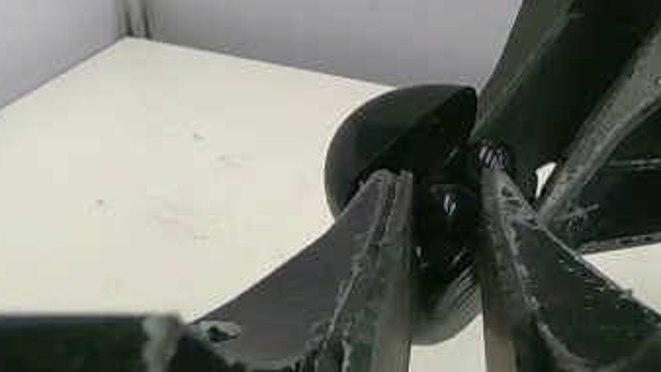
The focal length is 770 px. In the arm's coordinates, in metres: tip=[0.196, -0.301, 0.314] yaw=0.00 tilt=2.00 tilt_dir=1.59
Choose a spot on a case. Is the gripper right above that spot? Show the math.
Case: at (401, 132)
Spot straight below the gripper: (440, 299)
Error right in the image ~ -0.009 m
Error up in the image ~ 0.013 m
Image right, in the arm's axes = (cos(yaw), sin(yaw)) = (cos(0.00), sin(0.00)) = (1.000, 0.000)
Image up, in the arm's axes = (-sin(yaw), cos(yaw)) = (0.000, 1.000)
Move = error right * image right + error up * image up = -0.009 * (1.000, 0.000) + 0.013 * (0.000, 1.000) = (-0.009, 0.013) m
Goal = tip + move = (0.196, -0.301) + (-0.009, 0.013) = (0.187, -0.288) m
Length of the move = sqrt((-0.009)**2 + 0.013**2) = 0.016 m
Lined up (within 0.02 m)? 0.016 < 0.02, so yes
